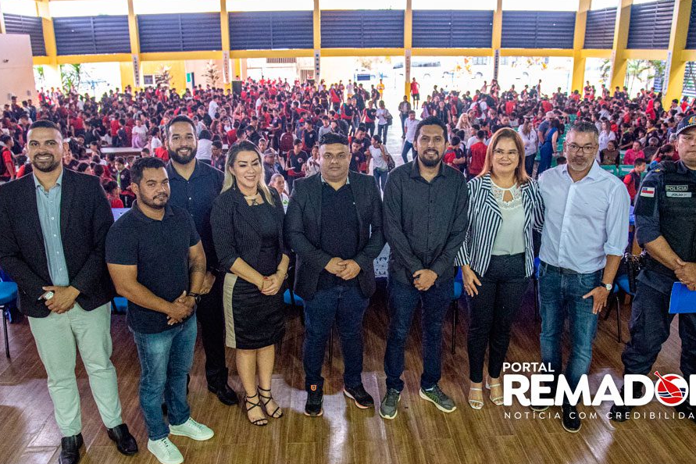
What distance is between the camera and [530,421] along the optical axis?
3.20m

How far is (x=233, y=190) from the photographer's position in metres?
2.94

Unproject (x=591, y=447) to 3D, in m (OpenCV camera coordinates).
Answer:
(1.34, 1.19, 2.95)

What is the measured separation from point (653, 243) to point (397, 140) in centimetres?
1402

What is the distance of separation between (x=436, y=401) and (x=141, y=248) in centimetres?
194

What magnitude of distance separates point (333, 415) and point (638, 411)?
73.0 inches

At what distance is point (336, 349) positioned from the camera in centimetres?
413

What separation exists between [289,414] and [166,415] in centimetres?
73

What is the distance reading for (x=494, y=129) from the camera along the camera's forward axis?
42.5 ft

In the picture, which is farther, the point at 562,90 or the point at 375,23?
the point at 562,90

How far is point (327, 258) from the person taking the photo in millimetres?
2977

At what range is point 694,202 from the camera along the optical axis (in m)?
2.90

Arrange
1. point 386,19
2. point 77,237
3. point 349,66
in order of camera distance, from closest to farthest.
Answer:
point 77,237 → point 386,19 → point 349,66

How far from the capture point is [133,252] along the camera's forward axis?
258cm

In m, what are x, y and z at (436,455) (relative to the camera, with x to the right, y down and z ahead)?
(0.48, 1.21, 2.92)

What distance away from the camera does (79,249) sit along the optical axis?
271 cm

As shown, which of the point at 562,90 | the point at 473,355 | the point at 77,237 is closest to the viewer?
the point at 77,237

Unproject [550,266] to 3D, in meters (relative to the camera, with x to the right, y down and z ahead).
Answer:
(1.16, 0.20, 3.07)

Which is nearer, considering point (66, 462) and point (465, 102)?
point (66, 462)

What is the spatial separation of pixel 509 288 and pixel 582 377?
0.75 metres

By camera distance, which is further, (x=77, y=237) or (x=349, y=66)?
(x=349, y=66)

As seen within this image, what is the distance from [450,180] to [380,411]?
1.45m

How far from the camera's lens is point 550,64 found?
37.9 metres
